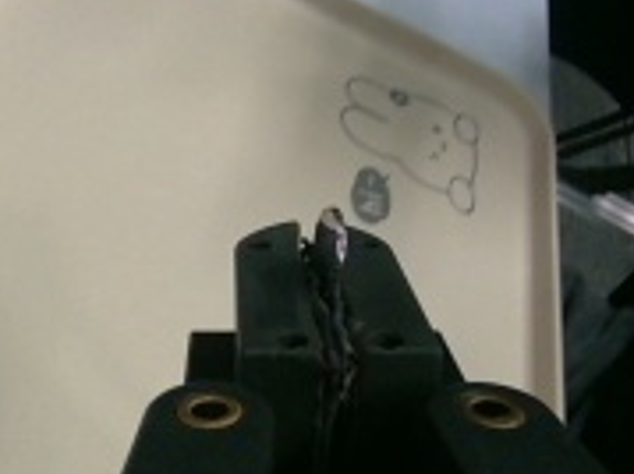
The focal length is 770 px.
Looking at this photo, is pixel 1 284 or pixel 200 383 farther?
pixel 1 284

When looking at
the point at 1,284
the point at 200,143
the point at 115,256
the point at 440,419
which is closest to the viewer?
the point at 440,419

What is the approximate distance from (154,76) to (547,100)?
0.231 metres

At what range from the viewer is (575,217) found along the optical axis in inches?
61.39

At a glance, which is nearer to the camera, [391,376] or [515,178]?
[391,376]

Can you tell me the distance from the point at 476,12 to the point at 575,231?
1.150 m

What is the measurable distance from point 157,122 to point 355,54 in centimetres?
12.4

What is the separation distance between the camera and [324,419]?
82mm

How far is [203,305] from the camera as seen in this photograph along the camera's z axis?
26.0 cm

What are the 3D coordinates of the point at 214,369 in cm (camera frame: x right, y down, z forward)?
(-1.3, 1.6, 9.2)

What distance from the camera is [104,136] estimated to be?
0.925 feet

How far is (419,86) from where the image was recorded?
390 mm

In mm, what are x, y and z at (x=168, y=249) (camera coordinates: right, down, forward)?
(-53, 4, 266)

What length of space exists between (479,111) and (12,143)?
23.7cm

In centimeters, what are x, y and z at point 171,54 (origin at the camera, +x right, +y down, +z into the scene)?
(-6.2, -7.7, 32.4)

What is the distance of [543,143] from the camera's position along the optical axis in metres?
0.397

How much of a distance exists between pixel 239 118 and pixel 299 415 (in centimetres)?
25.0

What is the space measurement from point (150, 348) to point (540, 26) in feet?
1.157

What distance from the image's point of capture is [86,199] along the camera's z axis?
262 mm

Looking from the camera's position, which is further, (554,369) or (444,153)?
(444,153)

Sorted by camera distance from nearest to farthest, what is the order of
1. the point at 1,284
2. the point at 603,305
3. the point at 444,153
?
1. the point at 1,284
2. the point at 444,153
3. the point at 603,305

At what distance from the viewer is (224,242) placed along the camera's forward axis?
0.920 ft

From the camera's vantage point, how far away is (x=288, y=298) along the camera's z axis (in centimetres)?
9.3
